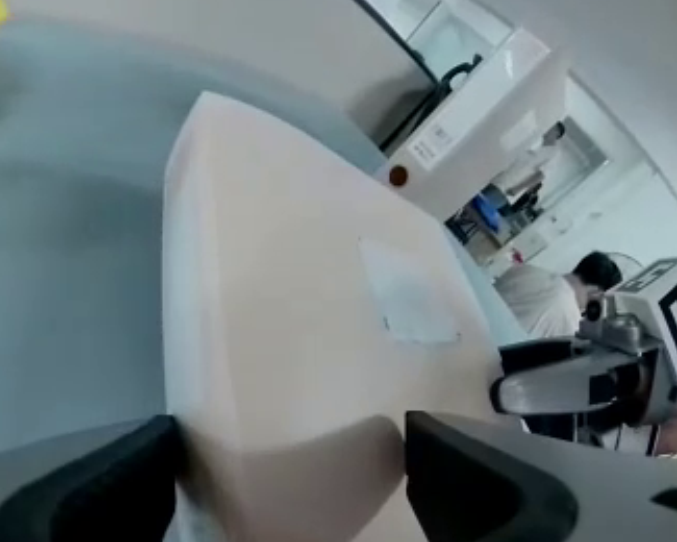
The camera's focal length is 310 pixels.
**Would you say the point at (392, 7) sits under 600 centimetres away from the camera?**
yes

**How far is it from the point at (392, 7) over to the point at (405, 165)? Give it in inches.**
190.8 inches

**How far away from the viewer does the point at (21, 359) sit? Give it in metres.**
0.097 metres

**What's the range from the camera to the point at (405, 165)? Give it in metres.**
0.377 metres

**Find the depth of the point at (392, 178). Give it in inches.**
15.3 inches

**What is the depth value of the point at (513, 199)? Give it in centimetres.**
331.2 centimetres

